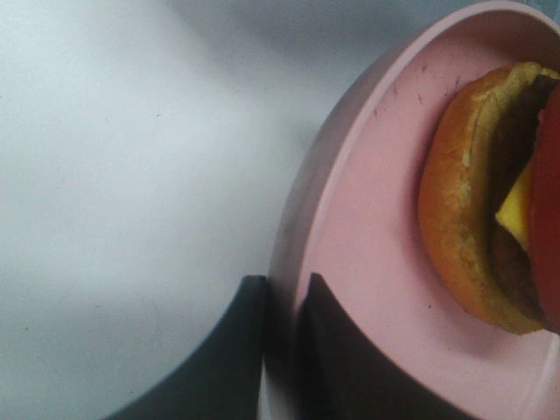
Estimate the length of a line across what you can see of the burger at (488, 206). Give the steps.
Real size ≈ 9.1 cm
Edges: (488, 73), (488, 323)
Size in pixels = 323 - 73 = 250 px
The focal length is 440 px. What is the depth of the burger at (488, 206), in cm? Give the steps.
Distance from the camera = focal length * real size / size in pixels = 440 * 9.1 / 250 = 16.0 cm
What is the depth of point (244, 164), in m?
0.262
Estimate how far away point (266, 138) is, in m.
0.269
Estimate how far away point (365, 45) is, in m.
0.307
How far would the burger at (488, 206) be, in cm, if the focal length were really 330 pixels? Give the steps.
Distance from the camera = focal length * real size / size in pixels = 330 * 9.1 / 250 = 12.0 cm
